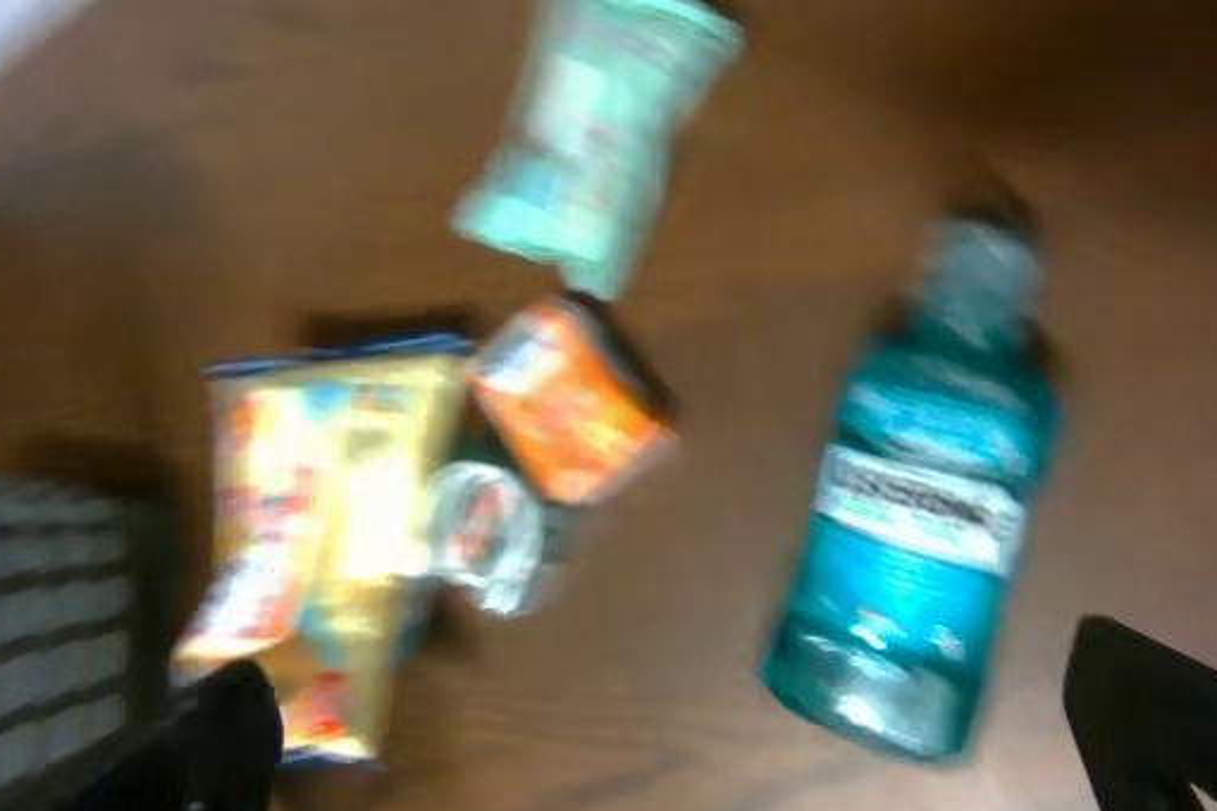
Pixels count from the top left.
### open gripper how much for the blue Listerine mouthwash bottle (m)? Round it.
0.07 meters.

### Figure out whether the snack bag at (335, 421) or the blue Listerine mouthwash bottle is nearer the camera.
The blue Listerine mouthwash bottle.

